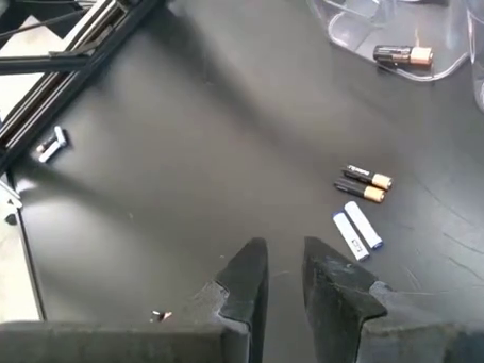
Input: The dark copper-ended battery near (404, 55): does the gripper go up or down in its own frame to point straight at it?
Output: Up
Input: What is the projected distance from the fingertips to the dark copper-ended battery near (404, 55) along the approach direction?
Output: 237 millimetres
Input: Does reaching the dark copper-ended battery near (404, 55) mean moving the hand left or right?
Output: Right
